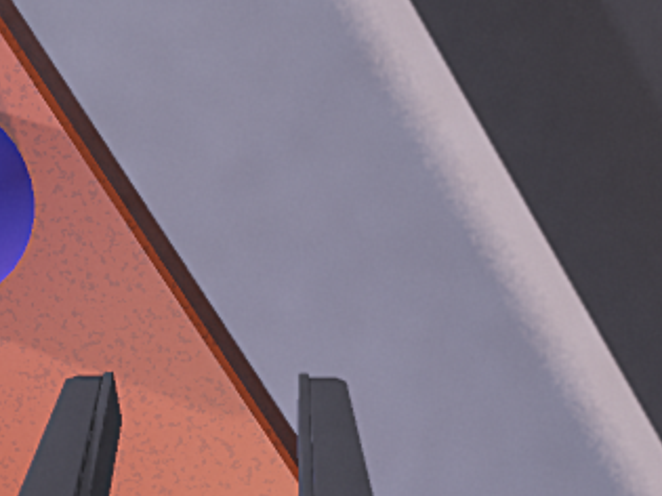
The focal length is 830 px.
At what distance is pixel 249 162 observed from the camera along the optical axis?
1.084m

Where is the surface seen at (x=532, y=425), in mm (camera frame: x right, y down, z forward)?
(281, 249, 1202)

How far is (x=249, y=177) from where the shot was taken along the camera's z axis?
1.088 meters

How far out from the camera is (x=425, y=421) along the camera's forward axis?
46.66 inches

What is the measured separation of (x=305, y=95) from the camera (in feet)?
3.522

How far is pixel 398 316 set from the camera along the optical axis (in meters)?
1.149

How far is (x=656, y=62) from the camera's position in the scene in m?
0.540

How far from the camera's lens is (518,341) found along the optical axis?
117.3 centimetres

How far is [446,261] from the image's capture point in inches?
44.85

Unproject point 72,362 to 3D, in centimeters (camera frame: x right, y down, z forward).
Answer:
(-7.1, 3.2, 22.3)

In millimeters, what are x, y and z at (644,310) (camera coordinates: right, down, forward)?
(327, 64, 903)

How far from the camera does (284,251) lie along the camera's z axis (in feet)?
3.655
